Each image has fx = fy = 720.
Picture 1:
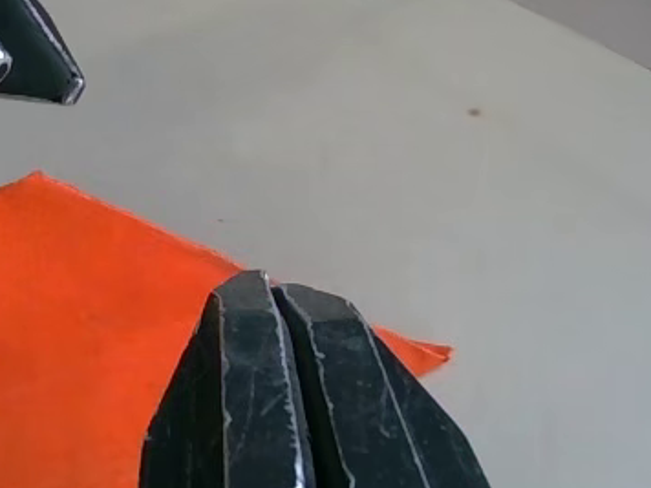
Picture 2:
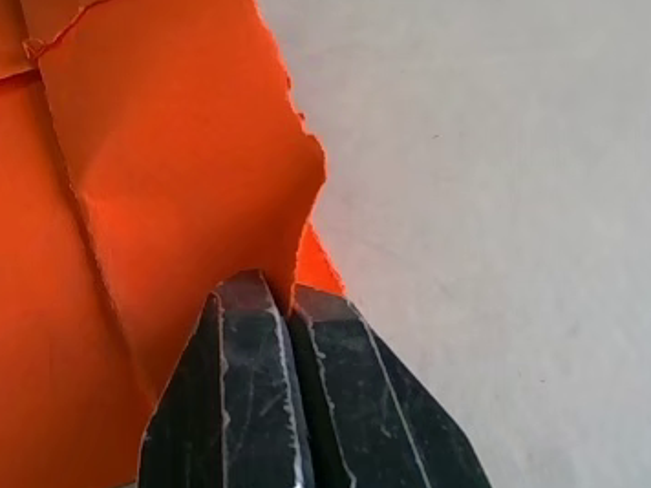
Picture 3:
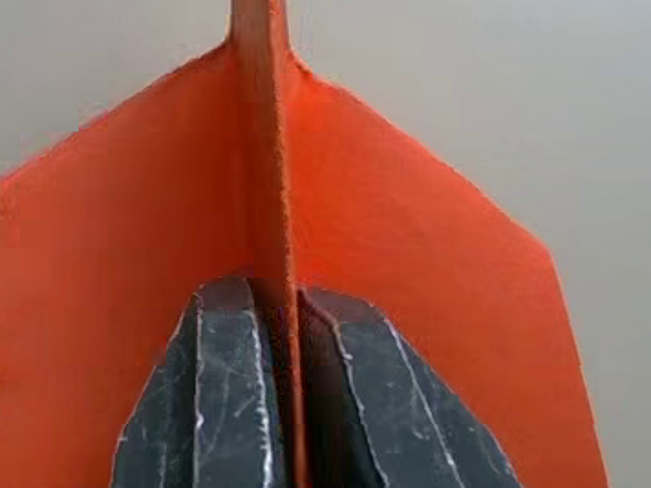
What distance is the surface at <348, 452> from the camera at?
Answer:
0.067 metres
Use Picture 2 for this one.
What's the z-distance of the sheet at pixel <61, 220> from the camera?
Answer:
0.114 metres
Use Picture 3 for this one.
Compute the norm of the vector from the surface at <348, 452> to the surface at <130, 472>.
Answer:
0.020 metres
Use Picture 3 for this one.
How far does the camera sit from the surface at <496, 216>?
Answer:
0.137 metres
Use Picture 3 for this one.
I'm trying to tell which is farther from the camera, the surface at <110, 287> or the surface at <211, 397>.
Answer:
The surface at <110, 287>
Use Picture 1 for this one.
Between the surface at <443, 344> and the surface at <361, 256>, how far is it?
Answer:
0.031 metres
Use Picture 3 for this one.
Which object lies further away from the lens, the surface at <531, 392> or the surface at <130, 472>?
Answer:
The surface at <531, 392>
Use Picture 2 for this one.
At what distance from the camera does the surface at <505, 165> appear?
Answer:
0.132 metres
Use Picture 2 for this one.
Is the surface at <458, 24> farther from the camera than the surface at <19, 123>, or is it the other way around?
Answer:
The surface at <458, 24>
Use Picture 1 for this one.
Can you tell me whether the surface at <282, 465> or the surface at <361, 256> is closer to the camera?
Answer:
The surface at <282, 465>
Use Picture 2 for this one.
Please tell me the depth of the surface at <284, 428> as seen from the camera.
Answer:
0.064 metres
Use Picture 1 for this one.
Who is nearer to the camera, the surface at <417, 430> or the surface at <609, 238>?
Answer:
The surface at <417, 430>
